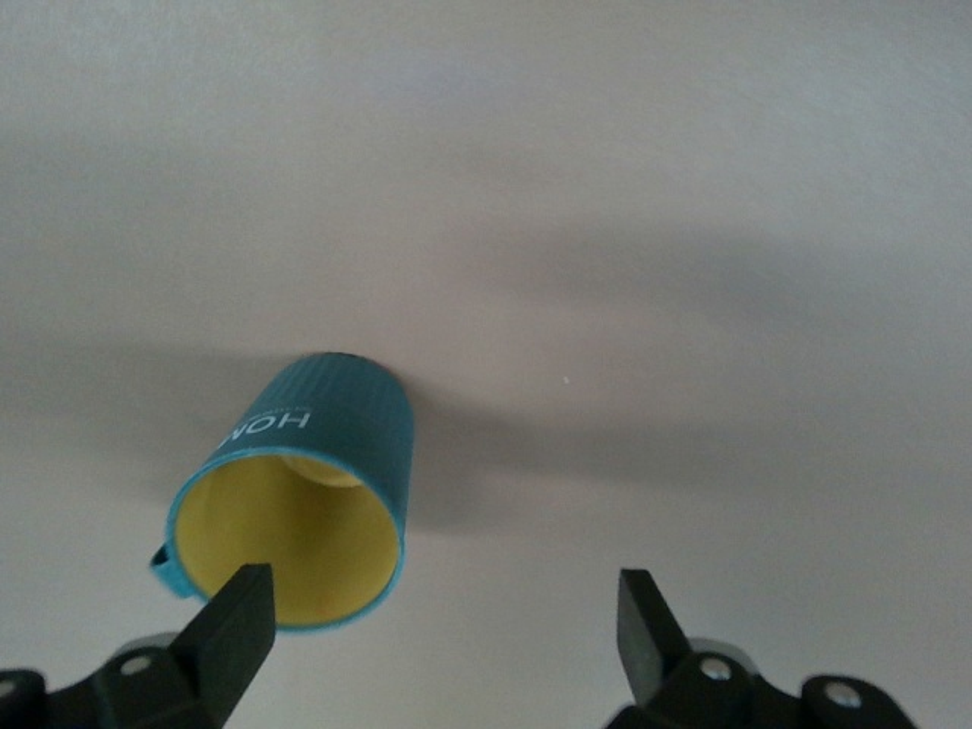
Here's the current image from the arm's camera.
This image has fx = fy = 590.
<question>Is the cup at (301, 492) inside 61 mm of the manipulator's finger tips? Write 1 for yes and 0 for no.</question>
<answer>0</answer>
